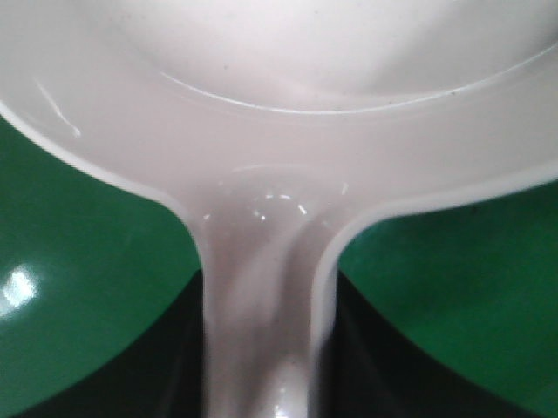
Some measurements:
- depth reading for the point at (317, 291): 4.2in
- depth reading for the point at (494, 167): 4.7in
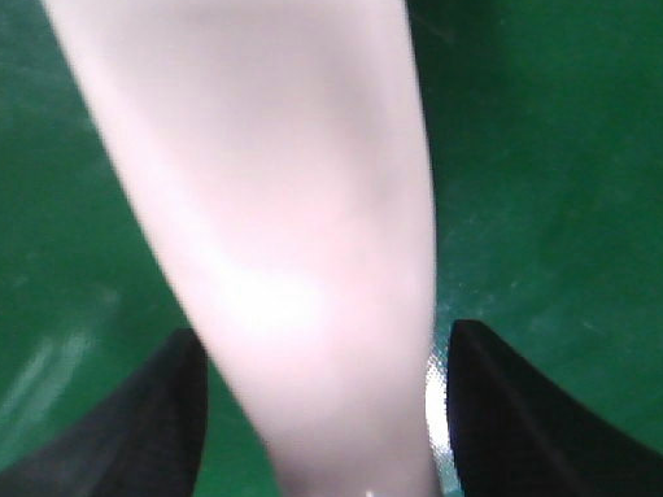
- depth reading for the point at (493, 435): 3.8in
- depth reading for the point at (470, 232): 6.0in
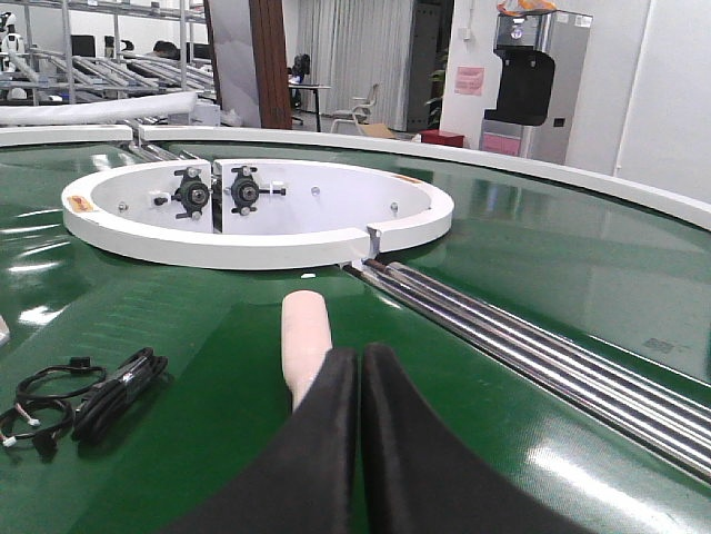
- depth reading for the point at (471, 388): 18.6in
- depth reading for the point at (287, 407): 16.8in
